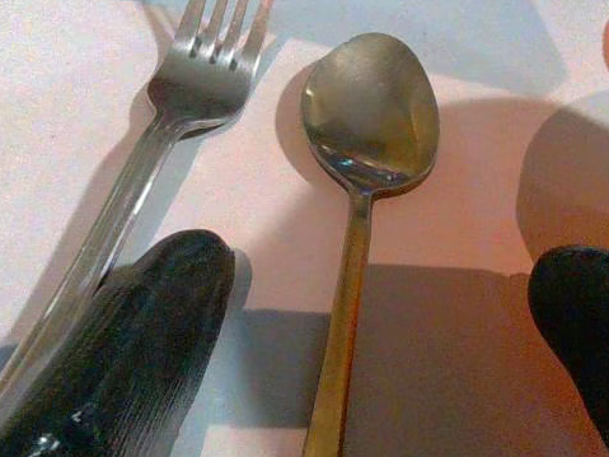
How far does the camera sit from the spoon near 355,173? (in cm) A rough figure will do. Say it as you would aloud.
Answer: Twelve centimetres.
Camera-to-fork near 146,150 range? (in cm) A rough figure will do. Say it as you would aloud.
Answer: Twelve centimetres.
Guess how far the surface at 118,346 is from the lens. (in cm) A rough figure will do. Say it as you would aloud.
Answer: Seven centimetres.
